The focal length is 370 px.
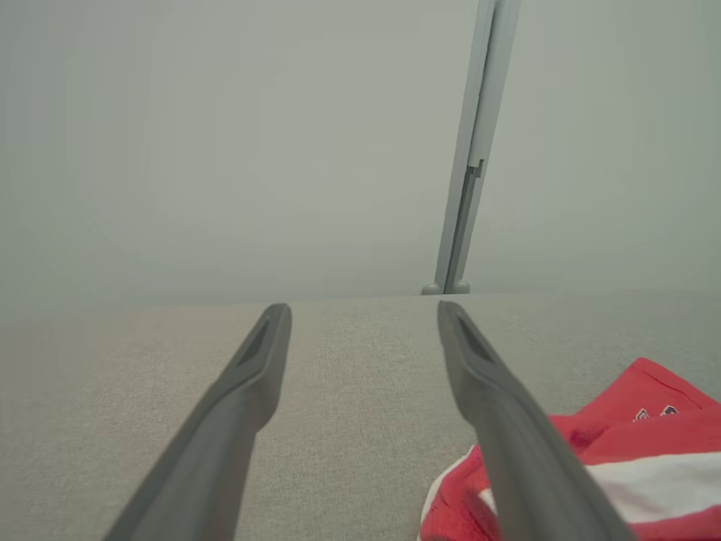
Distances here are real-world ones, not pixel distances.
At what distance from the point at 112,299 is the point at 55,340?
0.37 metres

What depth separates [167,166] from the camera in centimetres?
63.6

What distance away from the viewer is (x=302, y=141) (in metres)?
0.66

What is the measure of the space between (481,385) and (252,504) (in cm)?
20.8

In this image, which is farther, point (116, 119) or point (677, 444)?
point (116, 119)

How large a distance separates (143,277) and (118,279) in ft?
0.15

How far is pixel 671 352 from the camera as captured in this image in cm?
38.5

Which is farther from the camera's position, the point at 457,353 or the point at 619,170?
the point at 619,170

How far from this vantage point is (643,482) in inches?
7.56

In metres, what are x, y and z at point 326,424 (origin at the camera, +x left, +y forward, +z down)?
(0.026, 0.279, 0.118)

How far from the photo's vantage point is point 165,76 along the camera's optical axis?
1.909 ft

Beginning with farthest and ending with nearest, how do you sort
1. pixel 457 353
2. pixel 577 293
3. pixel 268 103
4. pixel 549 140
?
1. pixel 549 140
2. pixel 268 103
3. pixel 577 293
4. pixel 457 353

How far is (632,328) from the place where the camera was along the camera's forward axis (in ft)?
1.41

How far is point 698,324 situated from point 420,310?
14.57 inches

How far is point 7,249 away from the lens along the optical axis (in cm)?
64.4

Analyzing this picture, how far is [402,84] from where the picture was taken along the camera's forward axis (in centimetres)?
64.3

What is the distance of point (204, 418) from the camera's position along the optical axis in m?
0.07

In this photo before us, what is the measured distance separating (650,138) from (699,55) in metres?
0.17

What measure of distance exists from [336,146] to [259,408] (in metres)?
0.64

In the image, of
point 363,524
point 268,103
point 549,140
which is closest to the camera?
point 363,524

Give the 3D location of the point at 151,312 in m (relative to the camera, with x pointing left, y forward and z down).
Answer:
(0.248, 0.439, 0.050)

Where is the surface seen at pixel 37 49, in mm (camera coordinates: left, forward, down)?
(473, 537, -324)

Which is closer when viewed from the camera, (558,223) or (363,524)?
(363,524)
